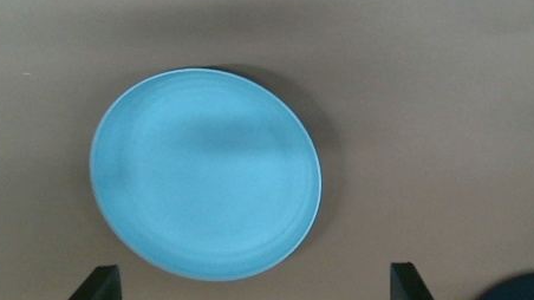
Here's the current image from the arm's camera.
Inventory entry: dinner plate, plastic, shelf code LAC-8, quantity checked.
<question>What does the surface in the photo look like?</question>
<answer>Plain, smooth and greyish-brown</answer>
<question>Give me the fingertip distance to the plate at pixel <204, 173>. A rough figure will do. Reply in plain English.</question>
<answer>The gap from the gripper tips to the plate at pixel <204, 173> is around 26 cm.</answer>
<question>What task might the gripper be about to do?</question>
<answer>Possibly picking up the plate</answer>
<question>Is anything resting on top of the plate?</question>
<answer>No, it's empty</answer>
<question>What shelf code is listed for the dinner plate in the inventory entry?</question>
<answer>The shelf code listed is LAC-8.</answer>
